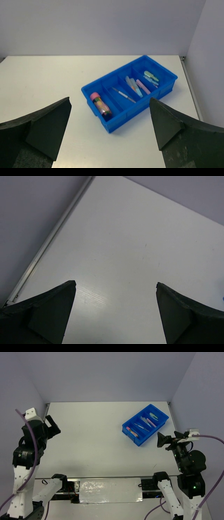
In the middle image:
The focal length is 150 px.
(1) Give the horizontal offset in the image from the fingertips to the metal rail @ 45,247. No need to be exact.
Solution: 25 centimeters left to line up with the metal rail @ 45,247.
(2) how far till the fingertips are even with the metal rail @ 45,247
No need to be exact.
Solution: Roughly 28 centimeters.
